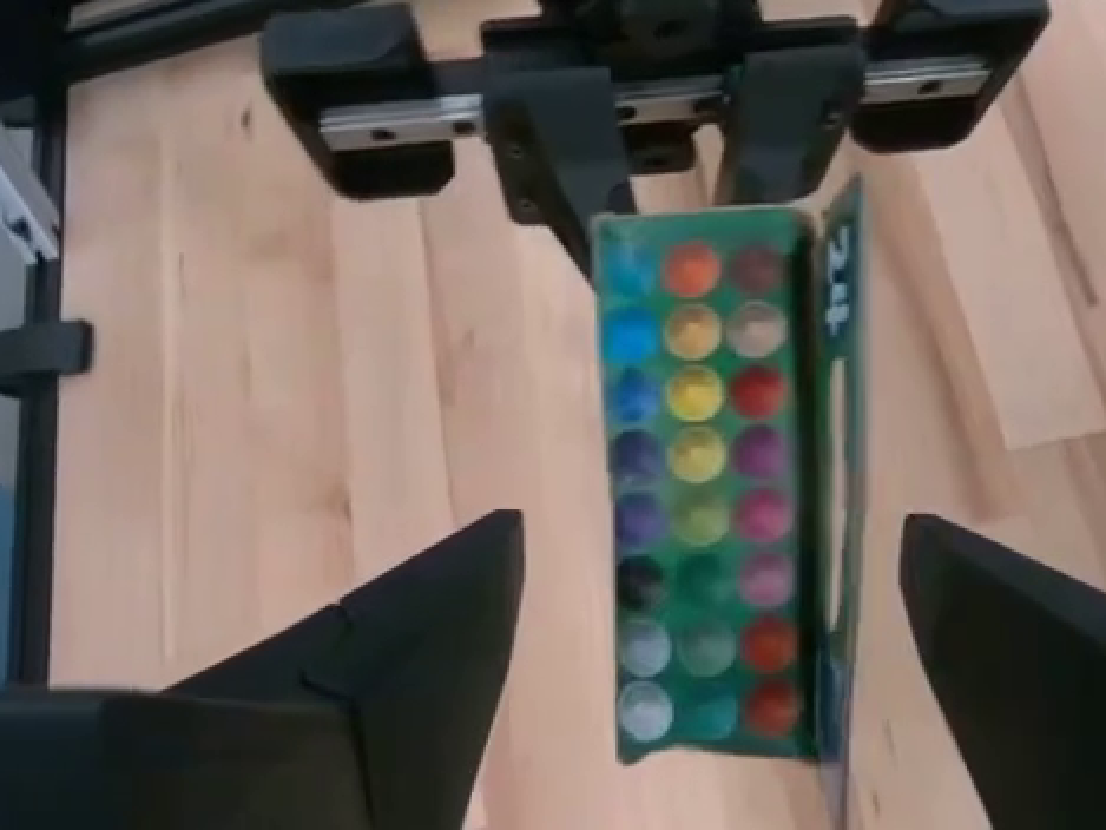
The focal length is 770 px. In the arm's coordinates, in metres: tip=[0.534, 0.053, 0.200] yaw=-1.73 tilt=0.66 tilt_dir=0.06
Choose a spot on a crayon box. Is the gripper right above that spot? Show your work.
Crayon box: pixel (711, 491)
Going straight down, the gripper lands at: (730, 544)
Error right in the image ≈ -0.002 m
Error up in the image ≈ 0.008 m
Image right, in the arm's axes = (cos(yaw), sin(yaw)) = (cos(-1.73), sin(-1.73)) = (-0.159, -0.987)
Image up, in the arm's axes = (-sin(yaw), cos(yaw)) = (0.987, -0.159)
Move = error right × image right + error up × image up = -0.002 × (-0.159, -0.987) + 0.008 × (0.987, -0.159) = (0.008, 0.001) m
Goal = tip + move = (0.534, 0.053) + (0.008, 0.001) = (0.542, 0.054) m
Distance to move = √(0.008² + 0.001²) = 0.008 m
Lined up (within 0.02 m)? 0.008 < 0.02, so yes
